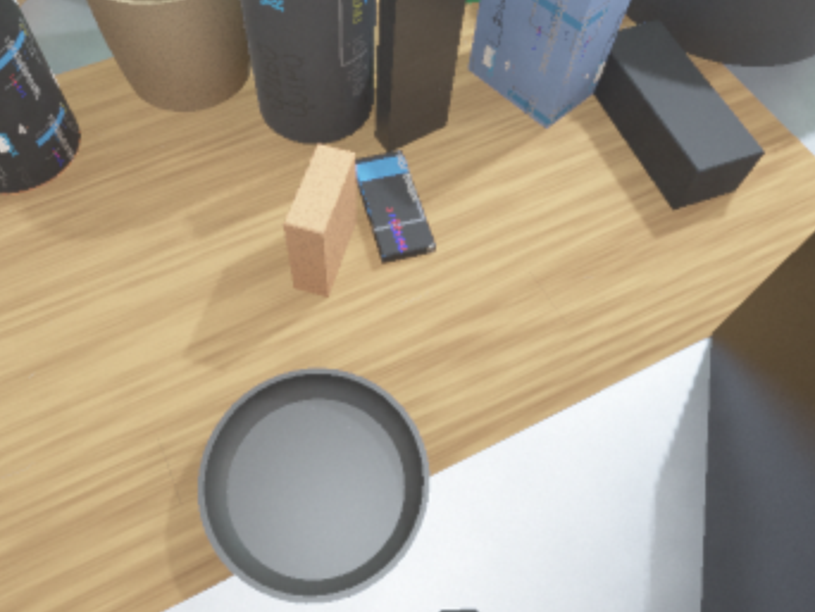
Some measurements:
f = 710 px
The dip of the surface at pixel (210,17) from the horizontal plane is 89°.
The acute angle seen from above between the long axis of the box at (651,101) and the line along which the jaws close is 72°.
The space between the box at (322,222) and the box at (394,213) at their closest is 0.007 meters.
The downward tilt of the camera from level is 63°.
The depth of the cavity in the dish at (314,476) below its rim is 0.013 meters.
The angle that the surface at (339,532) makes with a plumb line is 90°.
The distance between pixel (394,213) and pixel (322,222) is 0.073 meters.
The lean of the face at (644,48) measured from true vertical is 90°.
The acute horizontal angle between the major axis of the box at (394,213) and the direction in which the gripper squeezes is 76°.
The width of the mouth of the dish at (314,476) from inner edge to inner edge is 0.089 meters.
